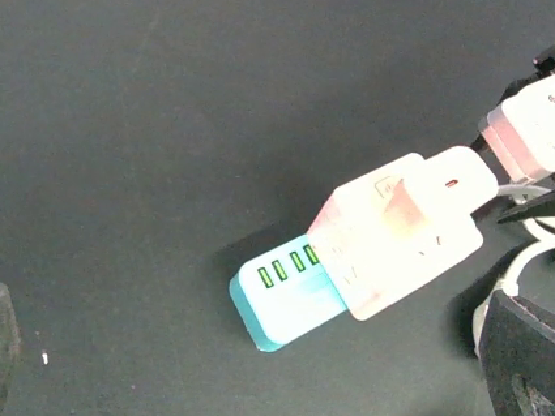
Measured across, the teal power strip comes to 2.2 inches.
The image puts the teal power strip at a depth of 11.4 inches.
